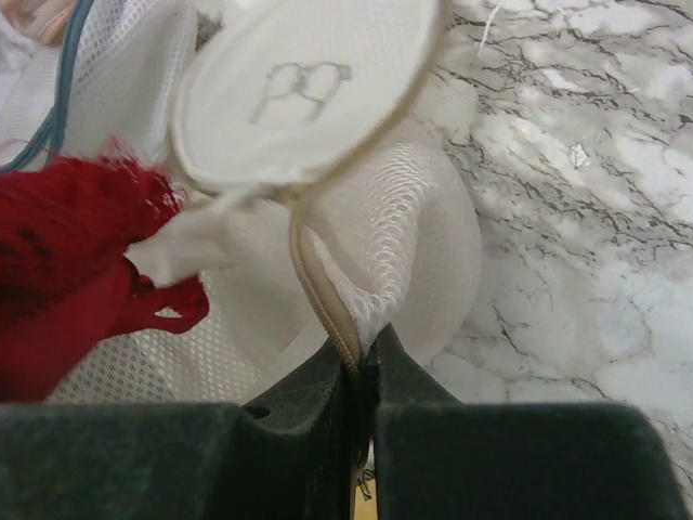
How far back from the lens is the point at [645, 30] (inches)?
7.5 in from the camera.
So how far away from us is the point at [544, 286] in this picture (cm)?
Estimated at 21.1 cm.
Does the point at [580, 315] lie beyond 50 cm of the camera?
no
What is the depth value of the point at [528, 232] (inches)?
About 8.5 in from the camera.
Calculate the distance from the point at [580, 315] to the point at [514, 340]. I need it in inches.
About 1.3 in apart.
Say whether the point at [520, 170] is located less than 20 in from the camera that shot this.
yes
